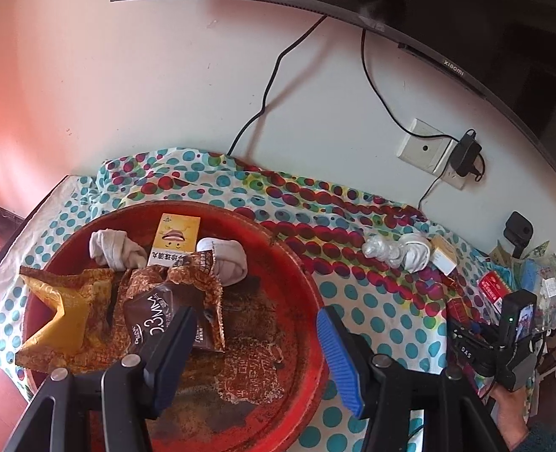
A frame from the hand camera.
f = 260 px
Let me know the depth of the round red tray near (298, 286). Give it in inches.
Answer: 11.7 inches.
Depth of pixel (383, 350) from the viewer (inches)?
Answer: 11.2 inches.
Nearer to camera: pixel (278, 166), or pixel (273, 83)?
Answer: Pixel (273, 83).
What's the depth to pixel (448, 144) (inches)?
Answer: 15.3 inches.
